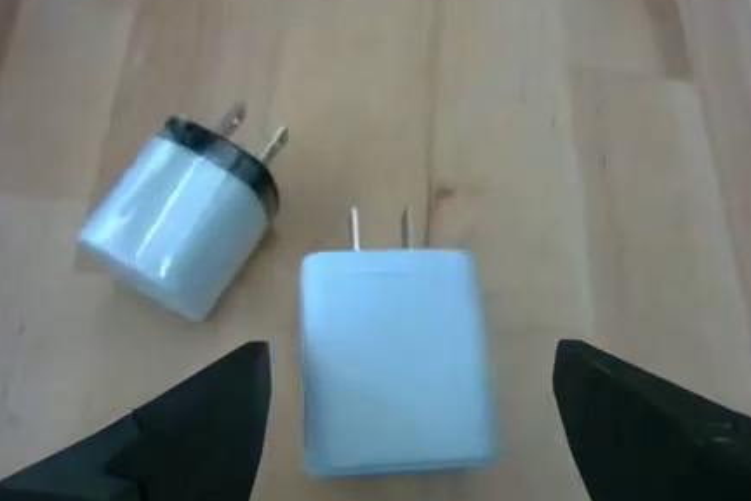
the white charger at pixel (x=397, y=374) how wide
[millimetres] Around 37 mm, I'd say.
